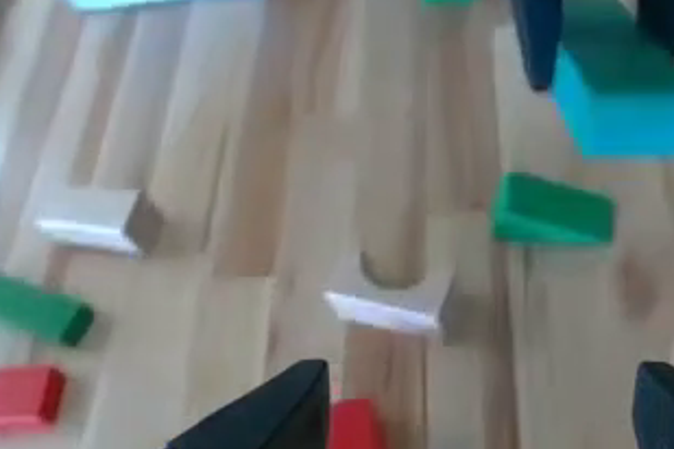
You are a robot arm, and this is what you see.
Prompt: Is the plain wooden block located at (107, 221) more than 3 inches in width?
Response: No

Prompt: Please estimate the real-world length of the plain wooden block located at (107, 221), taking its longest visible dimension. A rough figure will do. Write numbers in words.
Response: Three inches

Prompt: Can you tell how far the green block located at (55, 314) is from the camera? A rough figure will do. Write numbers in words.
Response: Sixteen inches

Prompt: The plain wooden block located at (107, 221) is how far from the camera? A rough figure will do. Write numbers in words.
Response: Sixteen inches

